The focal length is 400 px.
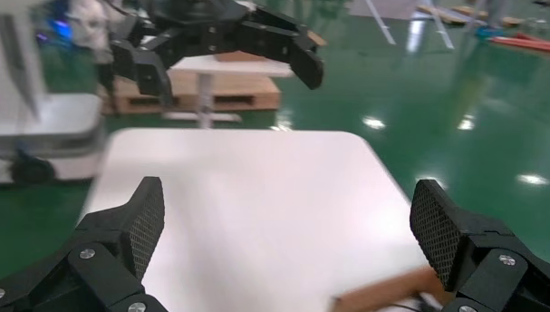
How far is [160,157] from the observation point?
815mm

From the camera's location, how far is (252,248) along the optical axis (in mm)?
608

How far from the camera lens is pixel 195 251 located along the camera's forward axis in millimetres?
600

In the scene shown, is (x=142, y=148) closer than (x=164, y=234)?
No

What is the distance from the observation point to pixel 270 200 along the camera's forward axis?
70.6 centimetres

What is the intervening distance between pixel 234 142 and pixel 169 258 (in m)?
0.35

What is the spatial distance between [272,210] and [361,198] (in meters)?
0.17

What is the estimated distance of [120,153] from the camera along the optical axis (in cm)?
82.5

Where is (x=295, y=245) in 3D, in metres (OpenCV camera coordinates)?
(0.032, 0.140, 0.616)

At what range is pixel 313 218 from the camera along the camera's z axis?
672 millimetres

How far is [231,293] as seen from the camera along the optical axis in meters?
0.54

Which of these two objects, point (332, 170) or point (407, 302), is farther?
point (332, 170)

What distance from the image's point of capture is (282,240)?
623 mm

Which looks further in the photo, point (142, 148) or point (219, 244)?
point (142, 148)

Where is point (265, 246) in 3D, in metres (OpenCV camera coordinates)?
(-0.016, 0.141, 0.614)

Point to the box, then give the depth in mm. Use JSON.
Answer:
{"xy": [388, 295], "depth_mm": 524}

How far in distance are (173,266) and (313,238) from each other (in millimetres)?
221

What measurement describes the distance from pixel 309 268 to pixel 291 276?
0.03 m
